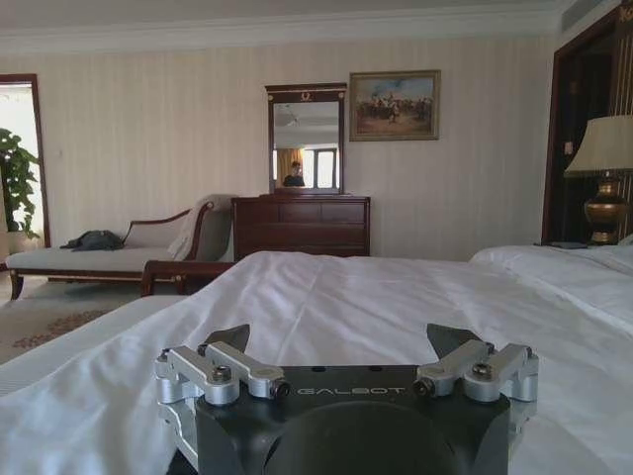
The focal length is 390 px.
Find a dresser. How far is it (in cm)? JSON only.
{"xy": [302, 227], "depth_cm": 321.9}
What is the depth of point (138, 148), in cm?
375.1
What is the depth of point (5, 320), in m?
2.71
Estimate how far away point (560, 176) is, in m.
3.24
